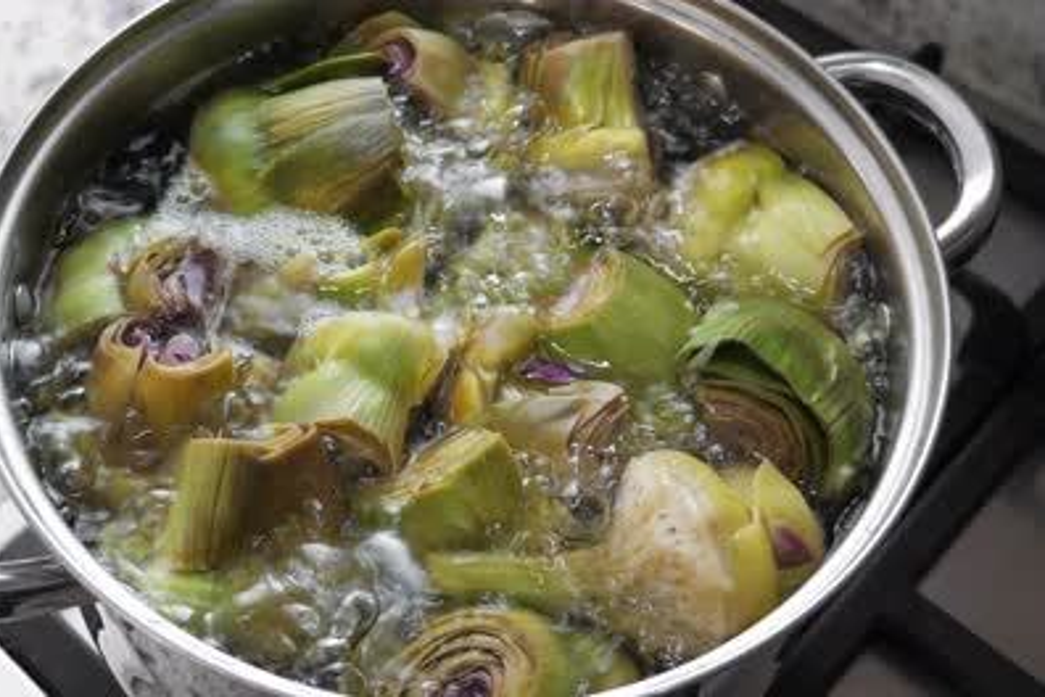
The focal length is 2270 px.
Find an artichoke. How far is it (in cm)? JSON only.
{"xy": [645, 563], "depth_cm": 60.1}
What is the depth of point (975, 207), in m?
0.663
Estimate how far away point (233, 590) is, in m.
0.605
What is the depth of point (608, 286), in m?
0.644
